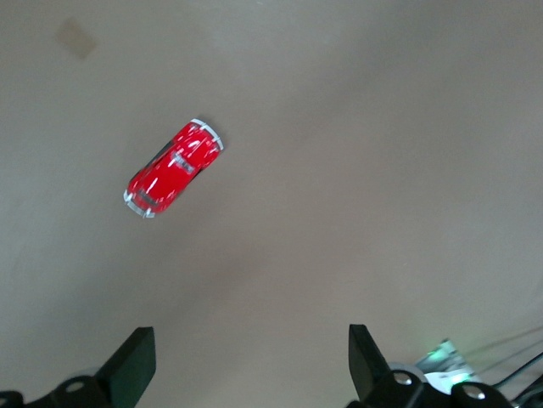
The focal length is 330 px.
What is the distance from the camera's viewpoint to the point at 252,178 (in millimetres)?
385

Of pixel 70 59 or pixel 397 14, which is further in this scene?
pixel 397 14

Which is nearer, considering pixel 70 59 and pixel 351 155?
pixel 70 59

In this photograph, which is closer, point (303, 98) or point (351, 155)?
point (303, 98)

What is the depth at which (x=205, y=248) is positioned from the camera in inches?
15.70

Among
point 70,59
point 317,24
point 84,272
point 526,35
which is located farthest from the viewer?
point 526,35

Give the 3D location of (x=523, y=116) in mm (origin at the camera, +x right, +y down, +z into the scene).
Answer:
(337, -123, 441)

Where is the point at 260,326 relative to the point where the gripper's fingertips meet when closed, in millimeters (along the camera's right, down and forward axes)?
(-9, 102, 289)

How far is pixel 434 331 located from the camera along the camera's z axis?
535 millimetres

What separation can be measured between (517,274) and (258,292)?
1.425 ft

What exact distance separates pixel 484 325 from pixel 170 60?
625mm

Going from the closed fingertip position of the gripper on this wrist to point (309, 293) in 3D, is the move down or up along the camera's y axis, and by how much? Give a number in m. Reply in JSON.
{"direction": "down", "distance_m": 0.056}

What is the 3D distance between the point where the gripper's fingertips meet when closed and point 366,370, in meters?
0.06

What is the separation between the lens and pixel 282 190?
39.7 cm

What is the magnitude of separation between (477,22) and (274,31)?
0.25m

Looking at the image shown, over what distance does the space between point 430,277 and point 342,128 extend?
0.901ft

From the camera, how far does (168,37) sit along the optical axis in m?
0.32

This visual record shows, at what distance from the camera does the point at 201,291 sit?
415 millimetres

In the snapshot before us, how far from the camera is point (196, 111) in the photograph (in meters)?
0.35

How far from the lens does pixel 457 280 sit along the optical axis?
0.51 meters

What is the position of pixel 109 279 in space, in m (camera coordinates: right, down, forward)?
(-0.193, 0.084, 0.382)

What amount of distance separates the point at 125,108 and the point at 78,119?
0.05 m

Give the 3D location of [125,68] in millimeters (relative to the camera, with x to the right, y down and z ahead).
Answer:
(-146, -136, 319)

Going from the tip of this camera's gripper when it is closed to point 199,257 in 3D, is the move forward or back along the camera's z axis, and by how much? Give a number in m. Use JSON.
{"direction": "forward", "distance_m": 0.236}

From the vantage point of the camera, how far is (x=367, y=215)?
0.43m

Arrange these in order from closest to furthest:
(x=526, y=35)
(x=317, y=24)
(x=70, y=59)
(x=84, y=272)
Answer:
1. (x=70, y=59)
2. (x=317, y=24)
3. (x=84, y=272)
4. (x=526, y=35)
